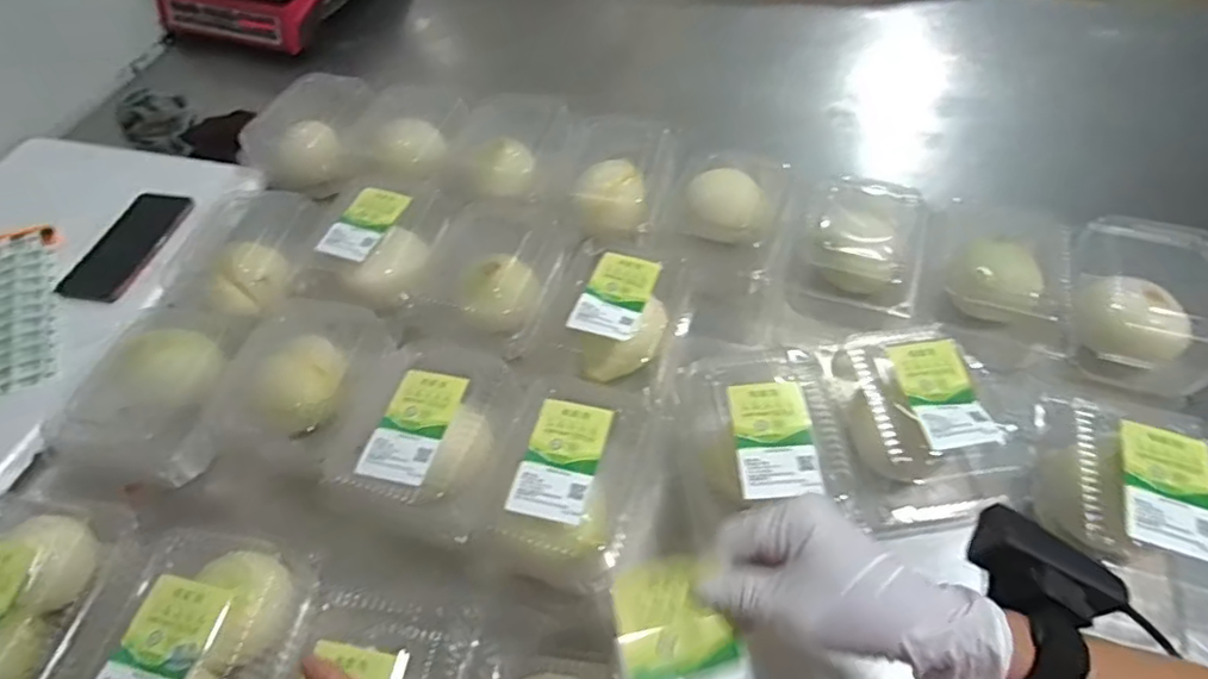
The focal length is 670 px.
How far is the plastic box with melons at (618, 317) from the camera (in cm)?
66.6
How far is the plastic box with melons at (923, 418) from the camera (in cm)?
60.3
